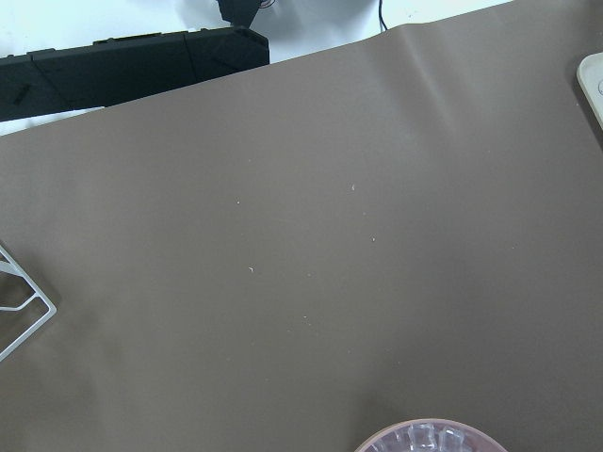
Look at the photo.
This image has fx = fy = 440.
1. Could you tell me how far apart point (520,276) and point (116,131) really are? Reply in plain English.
0.541 meters
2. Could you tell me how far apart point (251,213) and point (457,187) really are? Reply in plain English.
0.268 meters
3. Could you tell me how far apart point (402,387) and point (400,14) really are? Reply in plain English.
0.614 meters
